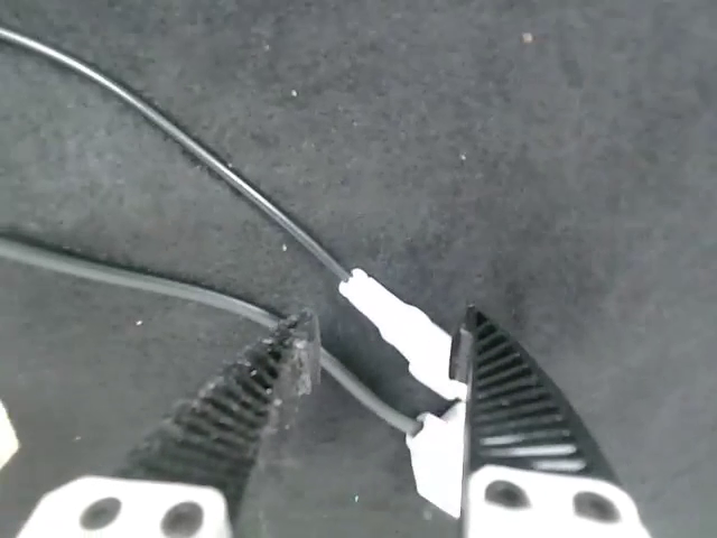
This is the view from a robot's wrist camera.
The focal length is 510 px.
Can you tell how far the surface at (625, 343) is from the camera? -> 16.3 centimetres.
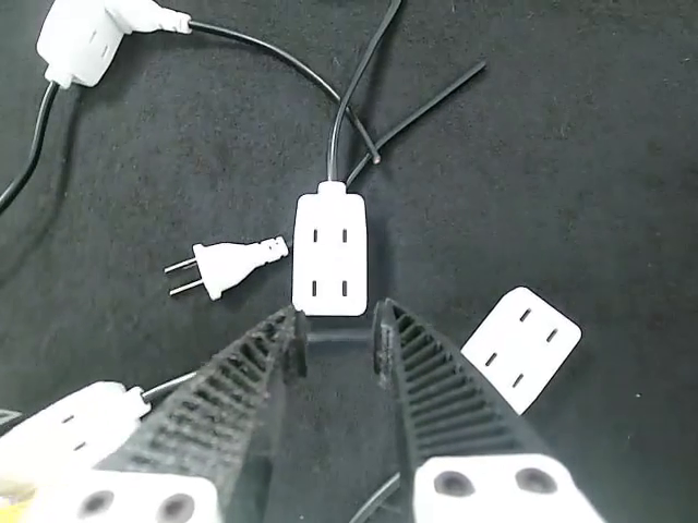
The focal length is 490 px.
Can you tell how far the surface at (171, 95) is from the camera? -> 24.2 centimetres.
